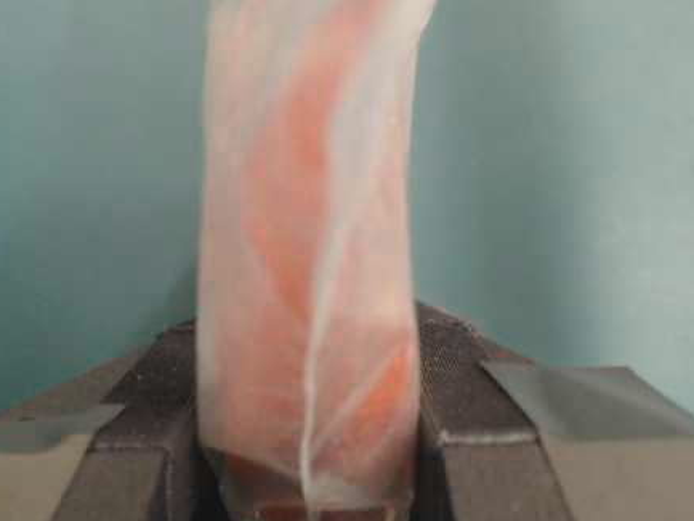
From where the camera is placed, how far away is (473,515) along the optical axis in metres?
0.079

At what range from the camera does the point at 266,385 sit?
0.352 feet

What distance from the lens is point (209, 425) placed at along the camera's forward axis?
0.356 ft

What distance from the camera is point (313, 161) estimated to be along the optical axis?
4.10 inches

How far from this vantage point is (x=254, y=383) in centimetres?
10.7

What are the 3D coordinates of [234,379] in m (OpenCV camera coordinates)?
(-0.012, 0.013, 0.108)

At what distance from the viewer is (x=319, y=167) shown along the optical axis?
10.4 cm

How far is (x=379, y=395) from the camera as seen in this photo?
0.107 meters

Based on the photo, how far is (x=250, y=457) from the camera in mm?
109

